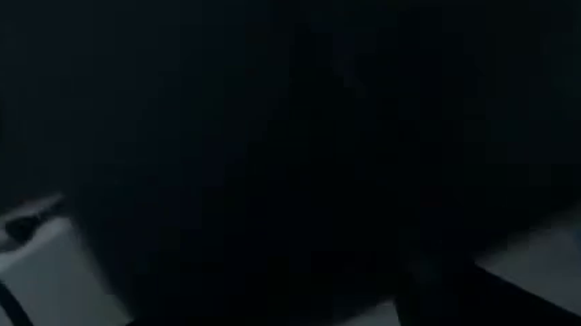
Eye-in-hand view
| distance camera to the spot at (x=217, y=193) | 4.8 in |
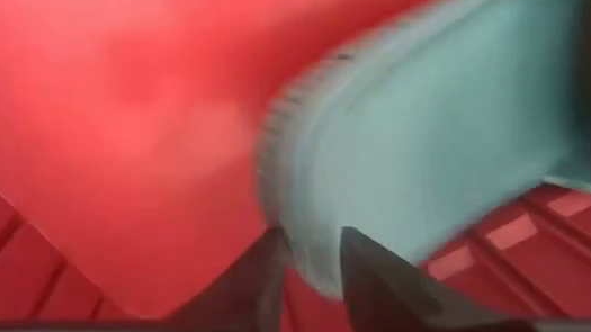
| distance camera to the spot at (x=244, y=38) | 6.6 in |
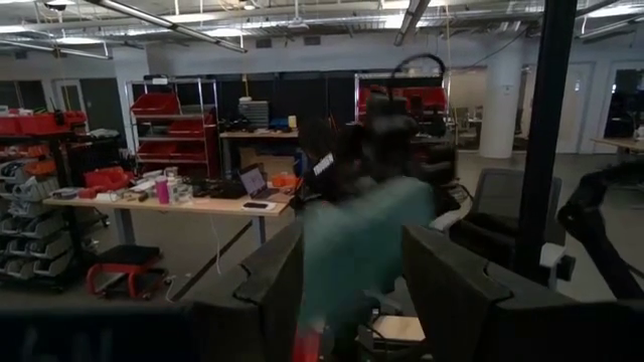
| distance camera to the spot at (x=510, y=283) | 2.5 in |
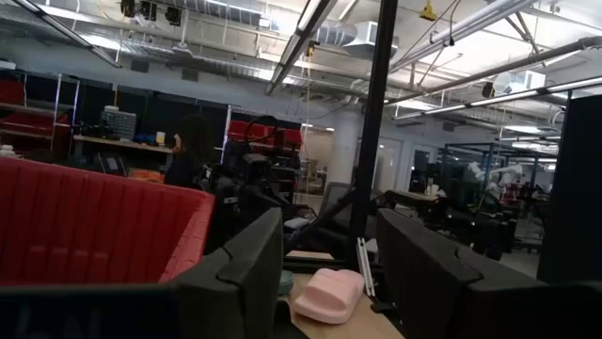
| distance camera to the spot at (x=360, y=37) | 143.2 in |
